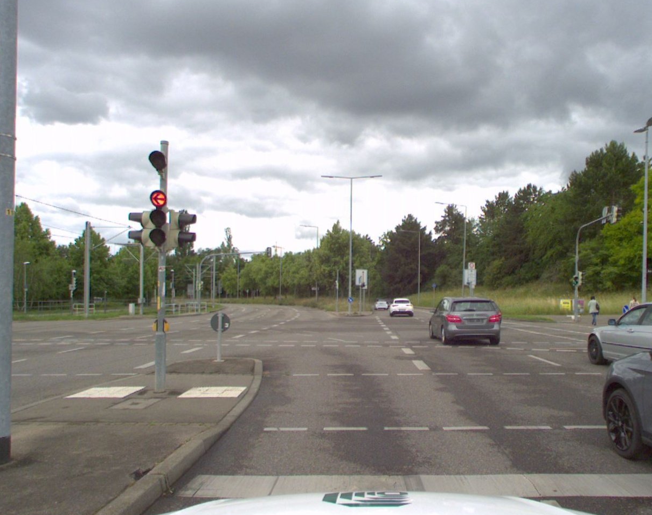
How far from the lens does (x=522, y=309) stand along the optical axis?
130 ft

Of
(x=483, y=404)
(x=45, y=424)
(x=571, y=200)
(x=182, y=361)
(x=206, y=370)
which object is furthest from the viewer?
(x=571, y=200)

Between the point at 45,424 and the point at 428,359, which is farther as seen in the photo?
the point at 428,359

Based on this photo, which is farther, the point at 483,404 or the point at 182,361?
the point at 182,361

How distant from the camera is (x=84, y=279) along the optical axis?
70201 millimetres

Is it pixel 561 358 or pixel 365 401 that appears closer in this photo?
pixel 365 401

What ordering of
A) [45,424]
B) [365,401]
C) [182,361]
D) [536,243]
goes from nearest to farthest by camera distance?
[45,424]
[365,401]
[182,361]
[536,243]

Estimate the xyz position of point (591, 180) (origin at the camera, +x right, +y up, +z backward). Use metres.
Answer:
(26.60, 7.57, -51.18)

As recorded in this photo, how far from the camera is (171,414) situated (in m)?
6.63

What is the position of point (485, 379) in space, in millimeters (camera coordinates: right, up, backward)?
(2903, -2182, -9156)

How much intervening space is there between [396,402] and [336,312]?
39377 millimetres

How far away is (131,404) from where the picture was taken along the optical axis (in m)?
7.44

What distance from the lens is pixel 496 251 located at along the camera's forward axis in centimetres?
7407

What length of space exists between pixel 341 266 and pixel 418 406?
2131 inches

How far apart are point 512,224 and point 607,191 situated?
1901 centimetres

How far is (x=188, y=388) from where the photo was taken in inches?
334

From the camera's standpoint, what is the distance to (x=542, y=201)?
219 ft

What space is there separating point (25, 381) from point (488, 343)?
12.5 meters

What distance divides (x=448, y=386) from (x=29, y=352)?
12781mm

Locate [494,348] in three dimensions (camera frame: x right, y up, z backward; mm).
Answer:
(4886, -2596, -14590)

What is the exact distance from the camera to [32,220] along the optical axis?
66.4 meters

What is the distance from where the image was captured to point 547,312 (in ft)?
123

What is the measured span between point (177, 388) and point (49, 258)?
5827 centimetres
